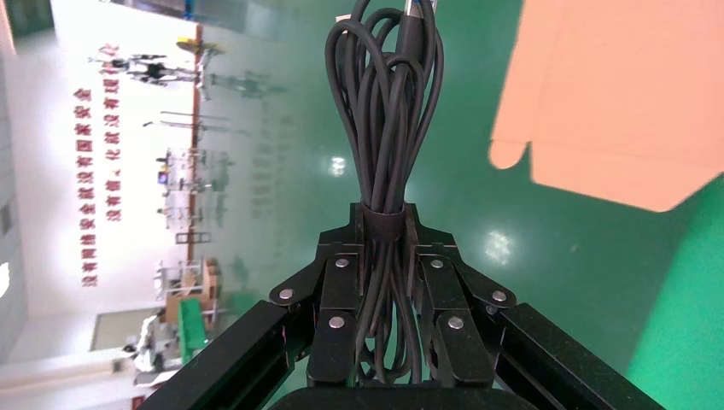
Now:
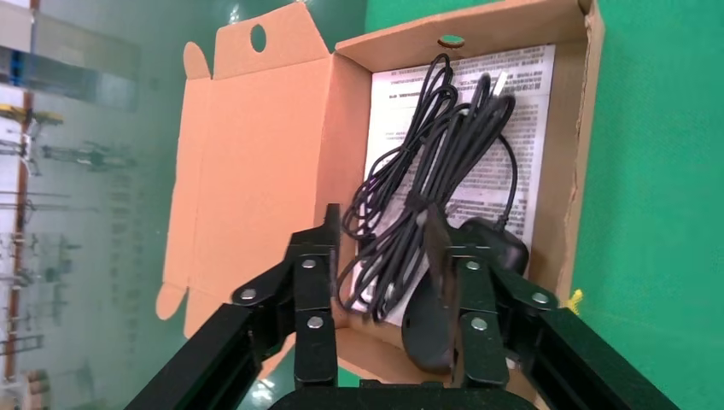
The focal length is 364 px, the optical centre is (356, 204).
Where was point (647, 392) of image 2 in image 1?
on the gripper
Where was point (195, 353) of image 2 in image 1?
on the gripper
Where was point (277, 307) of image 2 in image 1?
on the gripper
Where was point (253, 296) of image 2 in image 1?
on the gripper
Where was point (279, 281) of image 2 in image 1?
on the gripper
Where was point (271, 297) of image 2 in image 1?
on the gripper
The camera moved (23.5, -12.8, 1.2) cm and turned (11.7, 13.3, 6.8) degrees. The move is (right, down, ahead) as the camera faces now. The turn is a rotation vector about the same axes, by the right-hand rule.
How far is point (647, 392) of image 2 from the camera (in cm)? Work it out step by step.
In image 1: it moves with the camera, so can't triangulate
Depth ≈ 7.7 cm
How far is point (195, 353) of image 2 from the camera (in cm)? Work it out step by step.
In image 1: it moves with the camera, so can't triangulate
Depth ≈ 8.5 cm
